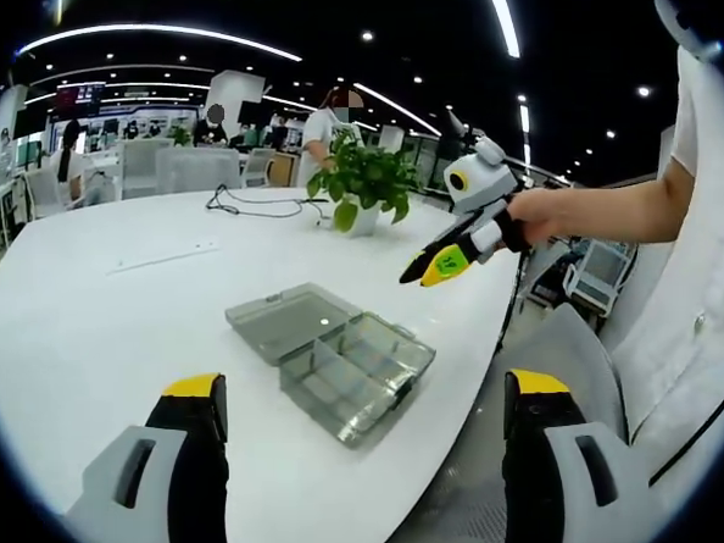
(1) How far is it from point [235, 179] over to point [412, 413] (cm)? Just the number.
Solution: 125.3
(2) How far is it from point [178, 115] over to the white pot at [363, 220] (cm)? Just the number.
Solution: 629.7
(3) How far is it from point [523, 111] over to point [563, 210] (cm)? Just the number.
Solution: 483.1
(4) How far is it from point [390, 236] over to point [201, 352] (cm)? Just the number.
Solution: 72.3
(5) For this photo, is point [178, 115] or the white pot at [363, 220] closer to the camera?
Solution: white pot at [363, 220]
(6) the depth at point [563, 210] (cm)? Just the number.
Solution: 22.5
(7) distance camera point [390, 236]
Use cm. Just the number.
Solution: 88.3
